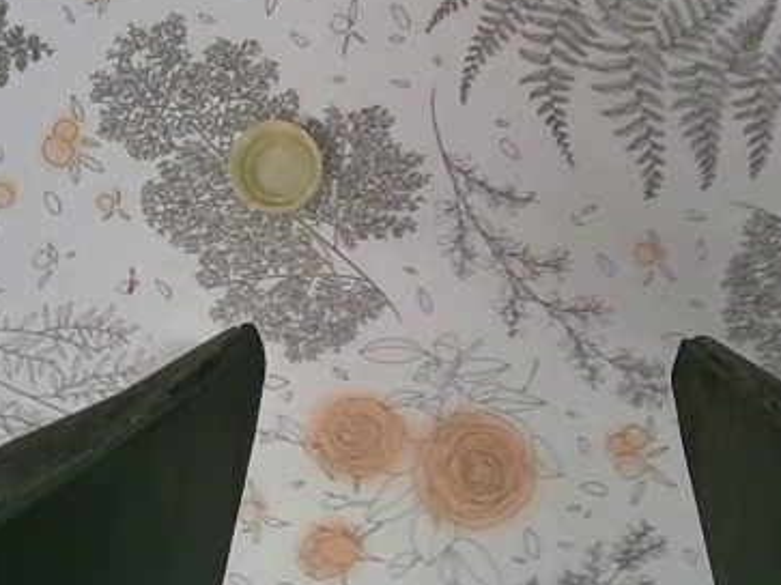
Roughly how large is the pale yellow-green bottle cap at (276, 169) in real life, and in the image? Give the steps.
Physical size ≈ 3.1 cm
Opposite edges: (276, 121), (276, 213)
Apparent size = 213 - 121 = 92 px
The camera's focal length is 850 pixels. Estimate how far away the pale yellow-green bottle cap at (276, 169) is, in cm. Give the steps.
Depth = focal length × physical size / apparent size = 850 × 3.1 / 92 = 28.6 cm
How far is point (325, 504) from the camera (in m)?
0.283
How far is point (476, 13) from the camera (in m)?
0.294
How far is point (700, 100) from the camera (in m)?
0.295
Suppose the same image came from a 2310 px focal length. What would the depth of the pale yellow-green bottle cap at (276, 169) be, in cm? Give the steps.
Depth = focal length × physical size / apparent size = 2310 × 3.1 / 92 = 77.8 cm
